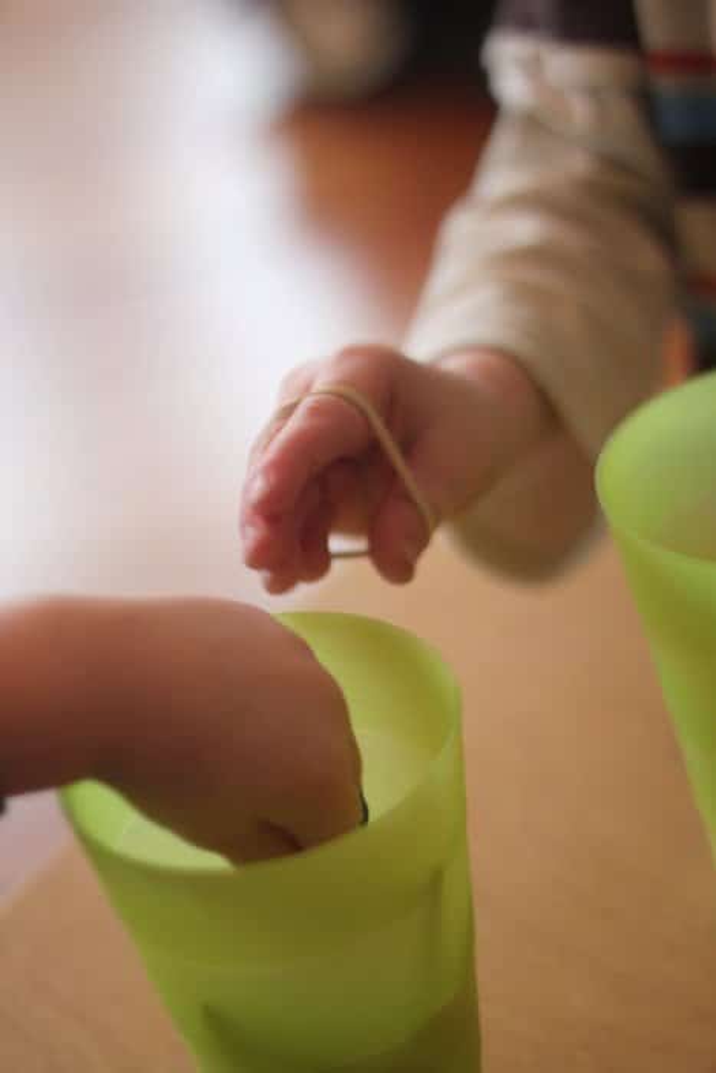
what depth is the beige rubber band at (384, 443) at
Measure in cm. I'd estimate 54.3 centimeters.
what depth is the frosted green cup at (324, 906) at
Measure in cm. I'd estimate 43.0 centimeters.
How wide is the frosted green cup at (324, 906), for grasping purposes in cm? My estimate is 9.3 centimeters.
Between the beige rubber band at (384, 443) and the frosted green cup at (324, 906), what's the distance in cm? 15.1 centimeters
